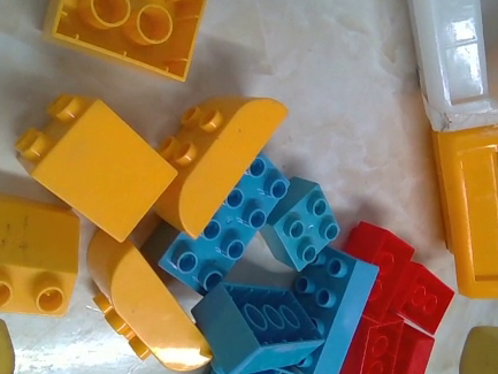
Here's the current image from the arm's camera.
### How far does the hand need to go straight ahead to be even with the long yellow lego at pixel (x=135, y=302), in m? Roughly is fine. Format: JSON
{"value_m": 0.06}

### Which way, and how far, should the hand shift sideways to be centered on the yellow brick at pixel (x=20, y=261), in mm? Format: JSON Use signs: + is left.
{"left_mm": 68}

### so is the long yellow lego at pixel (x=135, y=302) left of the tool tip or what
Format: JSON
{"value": true}

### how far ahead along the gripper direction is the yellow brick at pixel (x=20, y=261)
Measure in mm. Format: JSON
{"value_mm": 46}

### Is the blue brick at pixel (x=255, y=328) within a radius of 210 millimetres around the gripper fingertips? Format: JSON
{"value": true}

